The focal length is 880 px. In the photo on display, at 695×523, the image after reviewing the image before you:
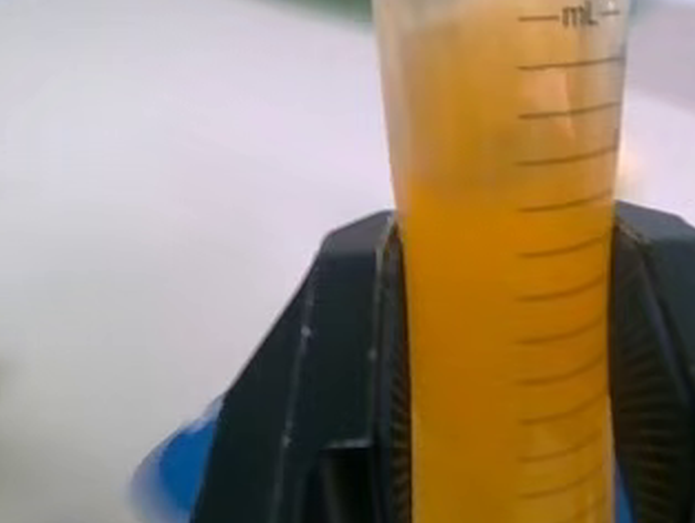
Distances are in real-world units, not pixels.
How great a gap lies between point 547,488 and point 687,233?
0.033 metres

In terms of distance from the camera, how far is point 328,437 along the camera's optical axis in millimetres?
68

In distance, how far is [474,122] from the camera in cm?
8.3

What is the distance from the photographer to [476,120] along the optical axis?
8.3cm

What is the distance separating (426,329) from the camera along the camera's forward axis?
3.75 inches

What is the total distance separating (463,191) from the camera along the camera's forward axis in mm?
87

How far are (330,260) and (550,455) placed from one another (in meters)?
0.033

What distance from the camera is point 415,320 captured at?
0.316 ft

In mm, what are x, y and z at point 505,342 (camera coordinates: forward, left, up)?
(91, -17, -8)

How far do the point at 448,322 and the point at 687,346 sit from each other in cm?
2.8

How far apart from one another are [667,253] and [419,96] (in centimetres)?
2.9

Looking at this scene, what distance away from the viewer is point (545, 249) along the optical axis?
8.7cm

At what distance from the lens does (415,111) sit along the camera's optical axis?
0.287 feet

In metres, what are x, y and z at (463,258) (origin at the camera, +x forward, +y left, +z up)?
(0.089, -0.012, 0.000)

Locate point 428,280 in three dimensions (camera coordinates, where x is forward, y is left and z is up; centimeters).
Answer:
(9.3, -0.9, -0.2)

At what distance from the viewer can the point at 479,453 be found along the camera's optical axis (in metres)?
0.098
